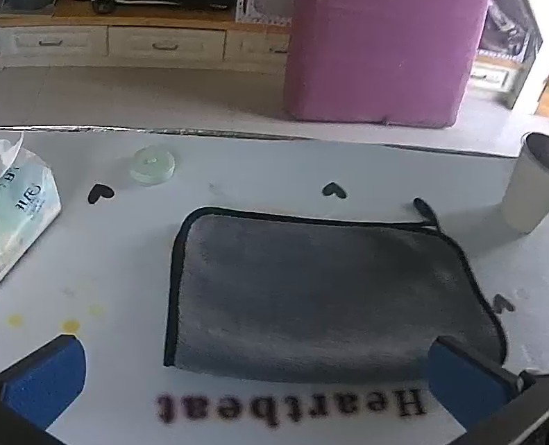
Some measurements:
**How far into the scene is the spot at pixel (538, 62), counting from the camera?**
Approximately 223.7 cm

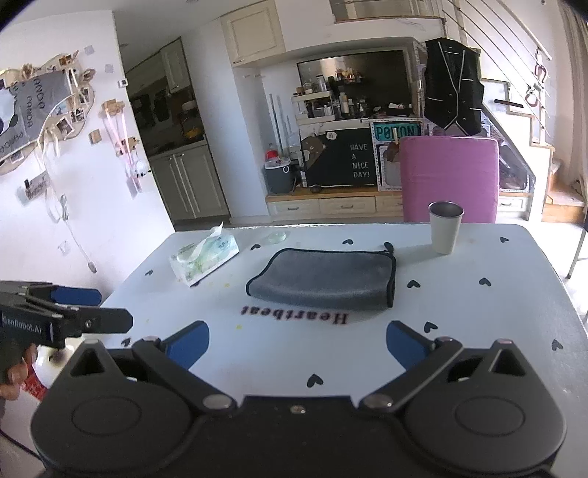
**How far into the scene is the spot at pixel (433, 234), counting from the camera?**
Approximately 57.4 cm

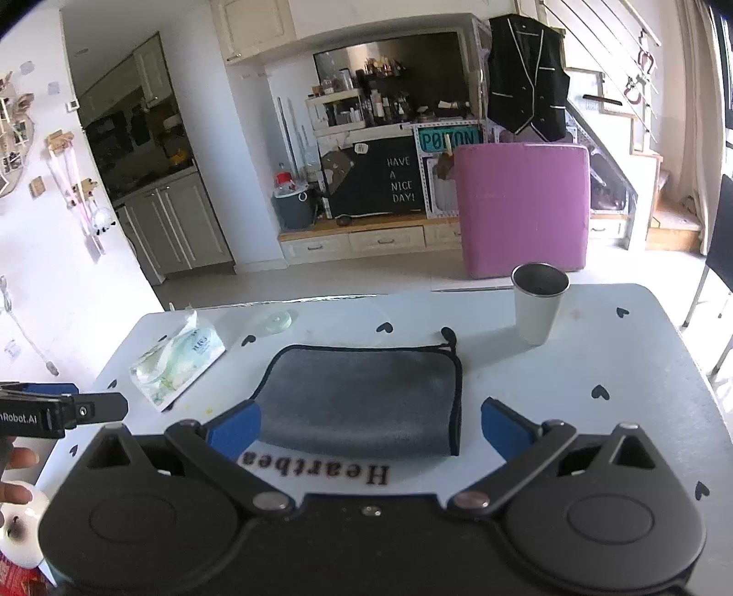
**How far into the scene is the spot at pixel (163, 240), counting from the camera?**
Approximately 242.6 cm

